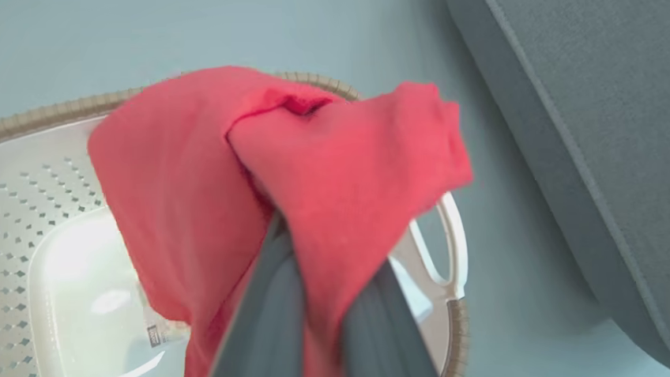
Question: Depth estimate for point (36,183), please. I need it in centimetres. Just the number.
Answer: 24.7

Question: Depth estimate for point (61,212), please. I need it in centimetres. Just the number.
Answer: 29.5

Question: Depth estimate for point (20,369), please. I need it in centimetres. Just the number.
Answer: 25.7

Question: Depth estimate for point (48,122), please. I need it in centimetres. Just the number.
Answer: 20.3

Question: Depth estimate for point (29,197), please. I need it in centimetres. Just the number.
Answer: 25.4

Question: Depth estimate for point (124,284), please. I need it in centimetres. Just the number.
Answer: 32.2

